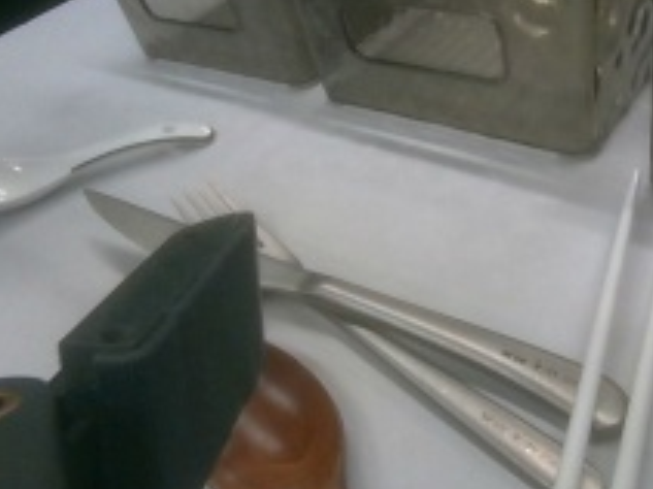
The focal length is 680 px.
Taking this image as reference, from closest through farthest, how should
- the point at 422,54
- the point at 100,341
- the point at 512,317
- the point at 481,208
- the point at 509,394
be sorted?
the point at 100,341 → the point at 509,394 → the point at 512,317 → the point at 481,208 → the point at 422,54

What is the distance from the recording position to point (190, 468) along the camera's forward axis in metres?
0.080

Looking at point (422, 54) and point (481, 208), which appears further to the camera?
point (422, 54)

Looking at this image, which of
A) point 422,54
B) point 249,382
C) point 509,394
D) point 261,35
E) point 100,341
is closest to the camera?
point 100,341

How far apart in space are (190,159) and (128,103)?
3.54 inches

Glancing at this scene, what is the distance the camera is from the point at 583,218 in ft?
0.789

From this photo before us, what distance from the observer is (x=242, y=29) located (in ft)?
1.199

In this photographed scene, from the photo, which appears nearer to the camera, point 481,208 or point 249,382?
point 249,382

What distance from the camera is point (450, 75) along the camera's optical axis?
27.8 cm

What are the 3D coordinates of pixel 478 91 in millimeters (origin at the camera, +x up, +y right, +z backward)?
(64, 64, -273)

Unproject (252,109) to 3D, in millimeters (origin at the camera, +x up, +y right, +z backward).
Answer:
(73, -38, -368)

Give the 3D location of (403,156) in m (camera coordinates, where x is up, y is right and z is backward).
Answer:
(0.040, 0.035, -0.299)

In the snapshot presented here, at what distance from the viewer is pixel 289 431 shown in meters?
0.198

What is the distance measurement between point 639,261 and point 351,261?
0.347 ft

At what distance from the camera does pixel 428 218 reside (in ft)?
0.872

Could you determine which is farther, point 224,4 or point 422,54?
point 224,4

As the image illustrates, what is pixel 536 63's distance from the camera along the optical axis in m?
0.242

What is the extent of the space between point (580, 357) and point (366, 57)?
0.562 ft

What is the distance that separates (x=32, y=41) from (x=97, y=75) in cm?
10.8

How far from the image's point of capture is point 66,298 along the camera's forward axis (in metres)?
0.294

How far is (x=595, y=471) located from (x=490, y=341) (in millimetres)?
49

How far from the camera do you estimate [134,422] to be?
0.231ft
